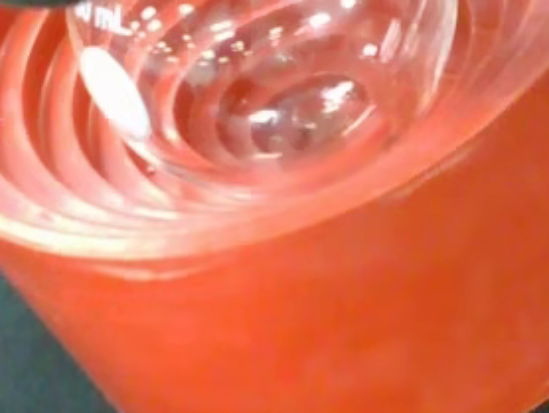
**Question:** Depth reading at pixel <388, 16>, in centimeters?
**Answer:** 14.8 centimeters.

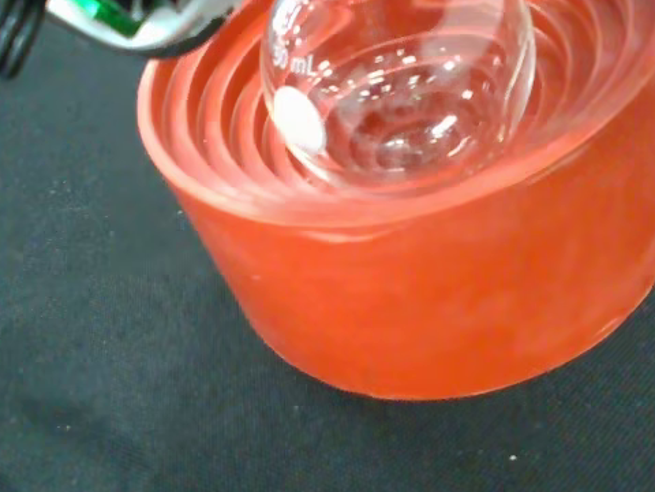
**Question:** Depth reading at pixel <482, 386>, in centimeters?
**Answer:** 14.9 centimeters.

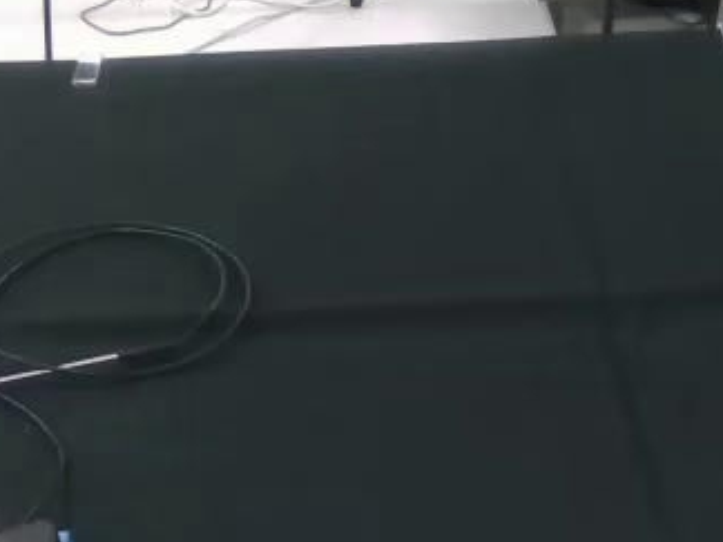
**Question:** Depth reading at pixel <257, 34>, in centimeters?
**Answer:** 266.3 centimeters.

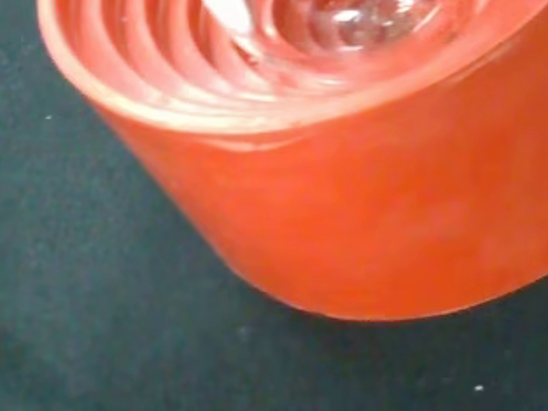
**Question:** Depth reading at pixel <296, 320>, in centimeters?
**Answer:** 17.4 centimeters.

